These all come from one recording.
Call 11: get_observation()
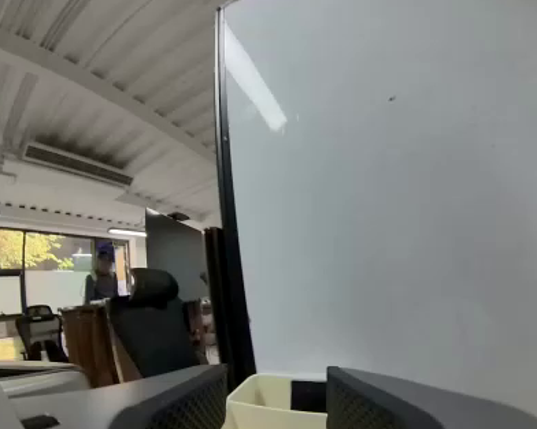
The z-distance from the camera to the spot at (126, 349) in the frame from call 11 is 584 mm.
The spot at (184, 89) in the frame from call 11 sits 2113 mm from the camera.
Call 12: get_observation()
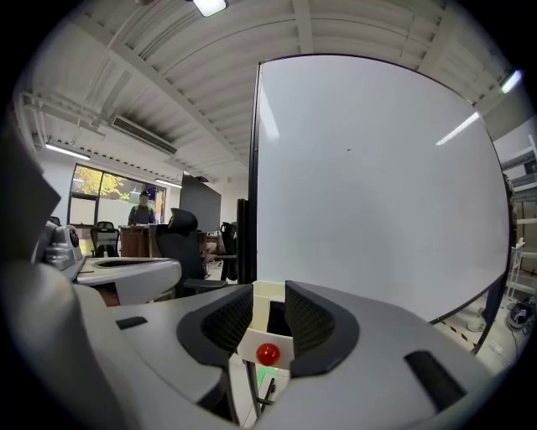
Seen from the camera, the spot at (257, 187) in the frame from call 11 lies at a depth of 221 mm.
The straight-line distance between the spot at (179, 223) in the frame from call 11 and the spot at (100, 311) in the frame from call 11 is 923 mm.
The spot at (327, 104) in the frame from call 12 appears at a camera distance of 231 mm.
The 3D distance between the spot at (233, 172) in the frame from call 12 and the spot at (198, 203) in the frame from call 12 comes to 2798 mm.
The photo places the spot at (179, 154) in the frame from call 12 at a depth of 2815 mm.
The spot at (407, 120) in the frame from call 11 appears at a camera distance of 173 mm.
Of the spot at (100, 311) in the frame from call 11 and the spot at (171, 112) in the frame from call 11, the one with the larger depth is the spot at (171, 112) in the frame from call 11.
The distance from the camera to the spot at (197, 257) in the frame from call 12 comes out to 914 mm.
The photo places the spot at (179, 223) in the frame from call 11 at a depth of 1721 mm.
